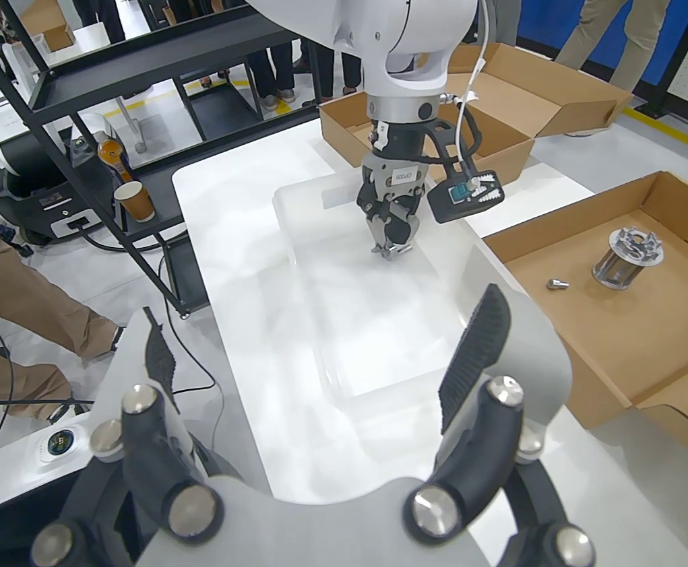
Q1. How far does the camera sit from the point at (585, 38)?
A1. Looks like 1402 mm.

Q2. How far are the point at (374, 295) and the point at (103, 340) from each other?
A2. approx 1088 mm

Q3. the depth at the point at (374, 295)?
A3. About 413 mm from the camera.

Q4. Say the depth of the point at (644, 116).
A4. 1649 mm, roughly.

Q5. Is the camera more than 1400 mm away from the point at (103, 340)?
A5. no

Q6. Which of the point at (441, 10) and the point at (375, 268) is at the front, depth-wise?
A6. It's the point at (441, 10).

